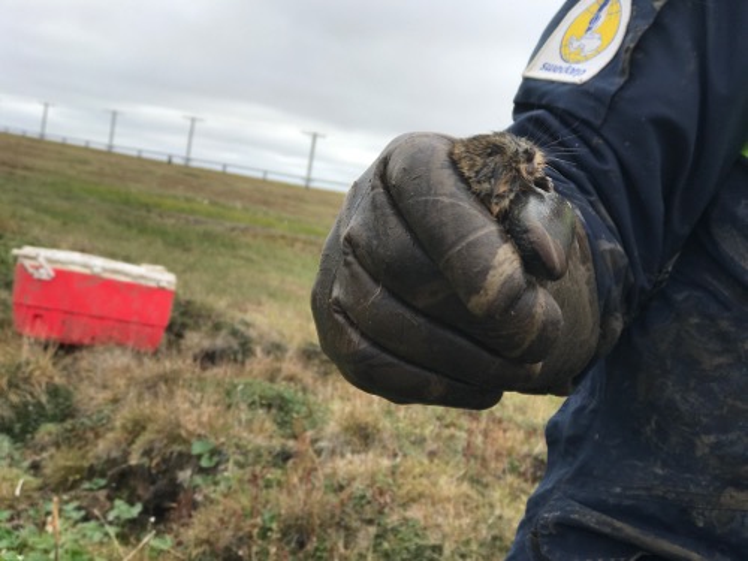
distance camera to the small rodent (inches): 19.7
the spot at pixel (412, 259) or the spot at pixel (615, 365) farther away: spot at pixel (615, 365)
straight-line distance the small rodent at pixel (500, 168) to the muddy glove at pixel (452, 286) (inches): 2.0
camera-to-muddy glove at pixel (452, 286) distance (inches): 19.4
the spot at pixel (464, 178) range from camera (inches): 19.6
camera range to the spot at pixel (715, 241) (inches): 22.0
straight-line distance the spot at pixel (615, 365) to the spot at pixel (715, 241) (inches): 3.2
